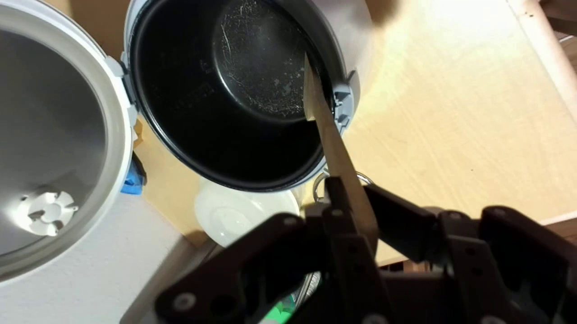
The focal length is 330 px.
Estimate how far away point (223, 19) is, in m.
0.46
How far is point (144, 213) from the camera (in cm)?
87.0
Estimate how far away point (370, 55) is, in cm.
47.7
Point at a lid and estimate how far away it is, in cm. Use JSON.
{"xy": [65, 118], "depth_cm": 34.4}
